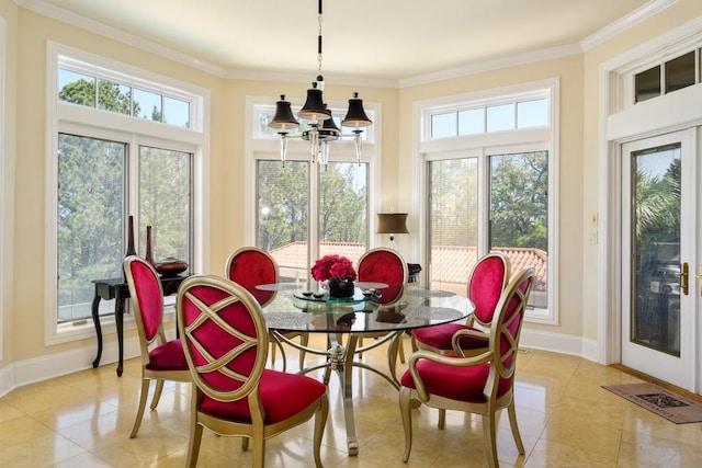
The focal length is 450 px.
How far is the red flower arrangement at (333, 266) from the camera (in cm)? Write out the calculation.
Opposite edges: (310, 269), (354, 267)
True size ≈ 28.1 cm
Size in the image = sqrt((354 - 310)^2 + (269 - 267)^2) = 44 px
Distance = focal length * true size / size in the image = 450 * 28.1 / 44 = 287.4 cm
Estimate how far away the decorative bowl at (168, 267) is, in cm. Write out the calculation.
Opposite edges: (156, 271), (187, 263)
True size ≈ 29.0 cm
Size in the image = sqrt((187 - 156)^2 + (271 - 263)^2) = 32 px
Distance = focal length * true size / size in the image = 450 * 29.0 / 32 = 407.8 cm
